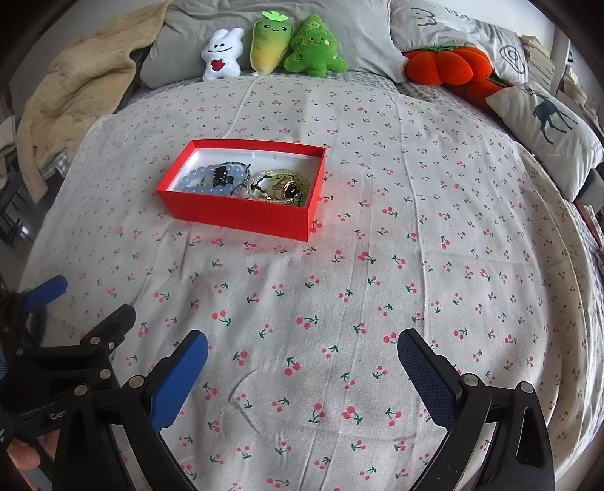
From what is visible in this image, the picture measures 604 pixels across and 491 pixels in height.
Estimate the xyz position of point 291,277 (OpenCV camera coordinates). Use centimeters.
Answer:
(-1.1, 1.1, 22.2)

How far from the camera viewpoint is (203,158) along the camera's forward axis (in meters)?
0.26

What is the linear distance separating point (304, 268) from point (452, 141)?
0.38 m

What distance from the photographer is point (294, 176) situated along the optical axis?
0.783ft

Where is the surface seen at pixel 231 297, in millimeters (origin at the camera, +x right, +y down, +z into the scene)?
(-68, 30, 213)

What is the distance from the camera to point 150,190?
0.909 feet

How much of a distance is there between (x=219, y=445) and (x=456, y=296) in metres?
0.27

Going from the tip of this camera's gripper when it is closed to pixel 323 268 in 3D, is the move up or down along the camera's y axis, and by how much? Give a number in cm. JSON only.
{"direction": "up", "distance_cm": 3.4}

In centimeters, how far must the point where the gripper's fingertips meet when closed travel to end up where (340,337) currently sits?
7.5

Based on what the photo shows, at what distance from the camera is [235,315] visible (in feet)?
0.68

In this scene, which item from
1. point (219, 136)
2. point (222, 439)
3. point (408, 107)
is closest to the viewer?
point (222, 439)

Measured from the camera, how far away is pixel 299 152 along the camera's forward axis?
24.4cm

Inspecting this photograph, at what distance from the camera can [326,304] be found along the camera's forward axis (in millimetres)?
208

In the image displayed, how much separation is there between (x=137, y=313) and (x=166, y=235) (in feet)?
0.33

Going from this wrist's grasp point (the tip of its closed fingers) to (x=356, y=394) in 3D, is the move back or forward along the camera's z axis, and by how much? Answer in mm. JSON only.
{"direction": "forward", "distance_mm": 39}

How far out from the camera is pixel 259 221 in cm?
23.2

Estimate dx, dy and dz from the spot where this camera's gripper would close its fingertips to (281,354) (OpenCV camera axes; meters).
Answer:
(-0.020, 0.040, 0.061)

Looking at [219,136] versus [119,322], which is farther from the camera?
[219,136]

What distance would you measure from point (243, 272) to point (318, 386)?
0.13 m

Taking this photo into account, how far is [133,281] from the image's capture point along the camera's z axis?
21.5 centimetres

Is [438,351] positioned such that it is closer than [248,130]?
Yes

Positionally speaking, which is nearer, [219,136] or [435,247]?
[435,247]

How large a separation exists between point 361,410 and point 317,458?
0.05 meters

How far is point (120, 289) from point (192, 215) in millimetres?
126

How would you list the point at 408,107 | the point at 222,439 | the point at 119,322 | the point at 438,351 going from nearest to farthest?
1. the point at 119,322
2. the point at 222,439
3. the point at 438,351
4. the point at 408,107

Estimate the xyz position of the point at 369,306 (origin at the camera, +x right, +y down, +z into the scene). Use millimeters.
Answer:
(61, 38, 207)

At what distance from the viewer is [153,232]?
246 mm
